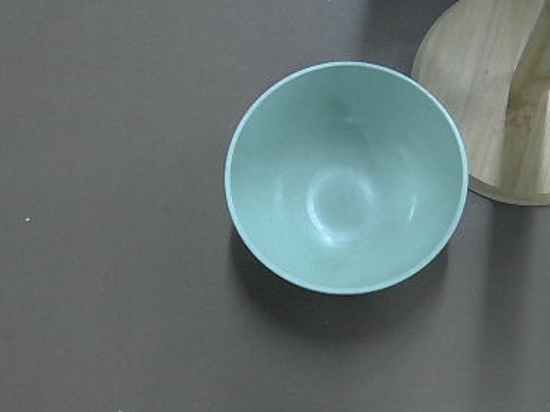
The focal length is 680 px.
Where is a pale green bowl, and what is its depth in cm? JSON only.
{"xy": [348, 166], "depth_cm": 42.9}
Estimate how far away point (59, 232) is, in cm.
43.5
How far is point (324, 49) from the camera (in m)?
0.457
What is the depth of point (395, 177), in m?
0.422
